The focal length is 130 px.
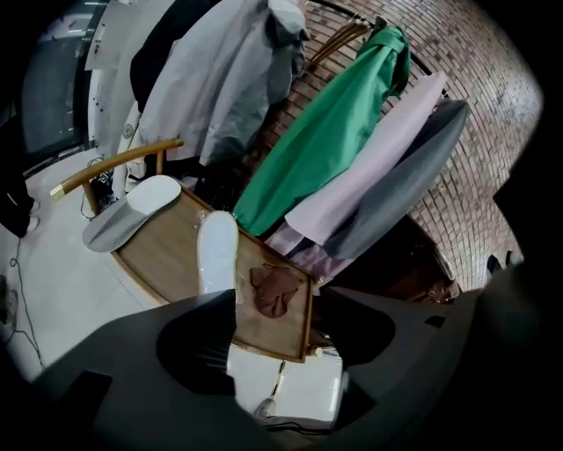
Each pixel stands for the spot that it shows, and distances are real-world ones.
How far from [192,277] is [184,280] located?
0.063 ft

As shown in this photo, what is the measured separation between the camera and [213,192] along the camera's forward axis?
26.79 inches

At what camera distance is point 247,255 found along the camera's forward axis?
1.226ft

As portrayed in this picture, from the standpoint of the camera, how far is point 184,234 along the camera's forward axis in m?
0.300

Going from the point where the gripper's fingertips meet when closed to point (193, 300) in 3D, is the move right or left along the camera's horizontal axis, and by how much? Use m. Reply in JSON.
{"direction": "left", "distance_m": 0.052}

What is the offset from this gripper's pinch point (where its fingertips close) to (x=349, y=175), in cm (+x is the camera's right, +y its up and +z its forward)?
(11.2, 12.9, 8.9)

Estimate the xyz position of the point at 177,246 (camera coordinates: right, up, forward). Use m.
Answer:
(-0.243, -0.061, 0.273)

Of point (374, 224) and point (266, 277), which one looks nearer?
point (374, 224)

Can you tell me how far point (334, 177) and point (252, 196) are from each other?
0.203 metres

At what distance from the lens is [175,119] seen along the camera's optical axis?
0.264m

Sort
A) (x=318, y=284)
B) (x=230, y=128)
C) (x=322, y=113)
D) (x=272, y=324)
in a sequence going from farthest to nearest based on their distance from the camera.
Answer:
(x=318, y=284) → (x=230, y=128) → (x=272, y=324) → (x=322, y=113)

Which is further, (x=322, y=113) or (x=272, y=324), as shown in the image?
(x=272, y=324)

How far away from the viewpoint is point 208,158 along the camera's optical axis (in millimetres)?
414

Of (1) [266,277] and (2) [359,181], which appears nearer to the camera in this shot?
(2) [359,181]

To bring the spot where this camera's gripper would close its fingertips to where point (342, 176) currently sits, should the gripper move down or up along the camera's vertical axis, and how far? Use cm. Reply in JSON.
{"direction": "up", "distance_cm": 12.8}

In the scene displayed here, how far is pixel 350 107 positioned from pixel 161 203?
467 mm

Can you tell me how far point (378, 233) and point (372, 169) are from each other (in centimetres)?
14.9

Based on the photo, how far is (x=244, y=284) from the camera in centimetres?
31.1

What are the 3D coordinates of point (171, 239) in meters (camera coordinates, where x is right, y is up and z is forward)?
(-0.261, -0.045, 0.275)

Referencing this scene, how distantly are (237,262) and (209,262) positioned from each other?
0.082m

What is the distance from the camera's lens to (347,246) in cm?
25.2

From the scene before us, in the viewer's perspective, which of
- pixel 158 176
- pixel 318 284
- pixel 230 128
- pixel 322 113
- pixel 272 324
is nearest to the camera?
pixel 322 113

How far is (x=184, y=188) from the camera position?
373 mm

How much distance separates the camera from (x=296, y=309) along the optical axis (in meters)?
0.337

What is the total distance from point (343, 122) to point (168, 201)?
17.37 inches

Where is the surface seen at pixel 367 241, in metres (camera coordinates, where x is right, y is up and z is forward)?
(0.201, -0.046, 0.262)

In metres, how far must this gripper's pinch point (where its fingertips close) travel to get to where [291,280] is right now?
0.278
